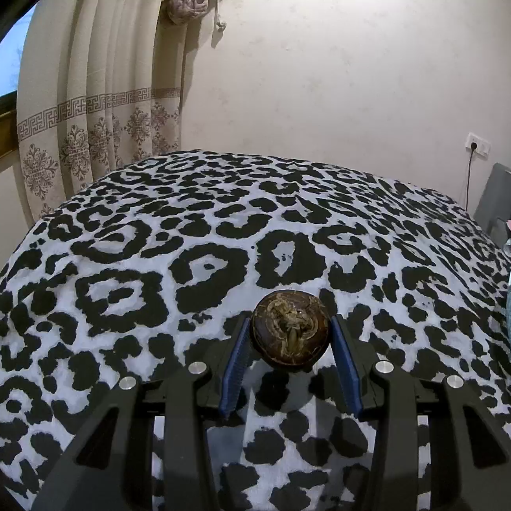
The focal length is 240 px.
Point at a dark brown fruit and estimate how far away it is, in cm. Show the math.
Position in the image: (289, 322)
Edges: (252, 330), (328, 330)
Span in the image = 328 - 252 = 76 px
Physical span ~ 3.6 cm
Depth = focal length * physical span / span in the image = 240 * 3.6 / 76 = 11.4 cm
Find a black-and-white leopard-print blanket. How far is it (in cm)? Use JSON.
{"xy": [146, 268], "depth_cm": 18.9}
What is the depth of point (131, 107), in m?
0.595
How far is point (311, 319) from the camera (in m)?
0.110
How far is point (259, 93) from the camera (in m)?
0.898
